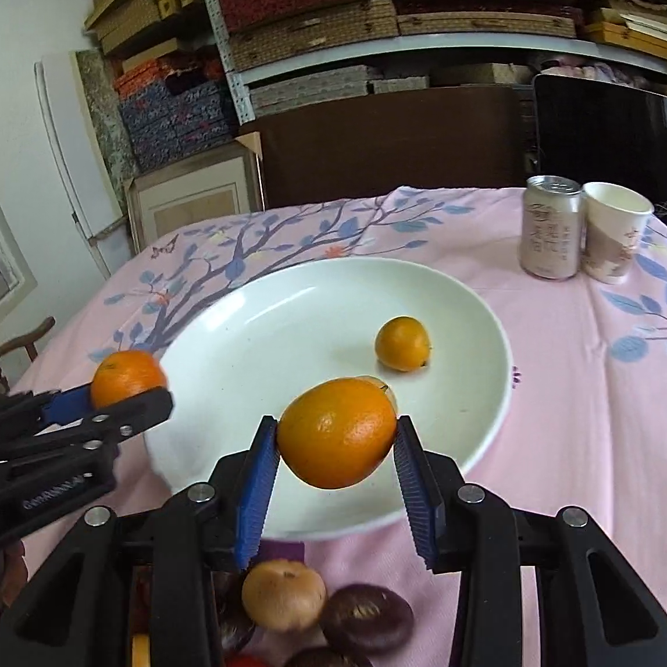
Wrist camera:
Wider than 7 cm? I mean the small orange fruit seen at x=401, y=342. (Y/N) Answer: N.
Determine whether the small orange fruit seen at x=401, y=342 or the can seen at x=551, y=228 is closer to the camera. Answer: The small orange fruit, I think.
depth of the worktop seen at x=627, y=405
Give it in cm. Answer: 17.9 cm, roughly.
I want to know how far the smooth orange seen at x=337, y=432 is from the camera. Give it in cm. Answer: Roughly 10.7 cm from the viewpoint.
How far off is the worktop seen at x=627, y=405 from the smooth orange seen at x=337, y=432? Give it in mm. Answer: Best guess: 208 mm.
